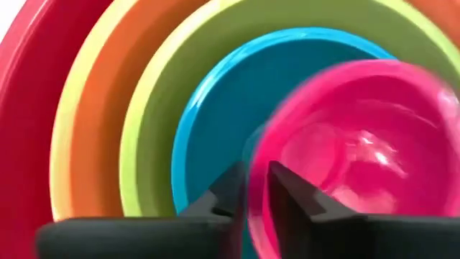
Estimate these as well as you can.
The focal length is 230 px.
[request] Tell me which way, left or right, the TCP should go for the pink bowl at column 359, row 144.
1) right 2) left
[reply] 1) right
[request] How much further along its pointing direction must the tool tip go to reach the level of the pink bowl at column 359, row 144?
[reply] 2 cm
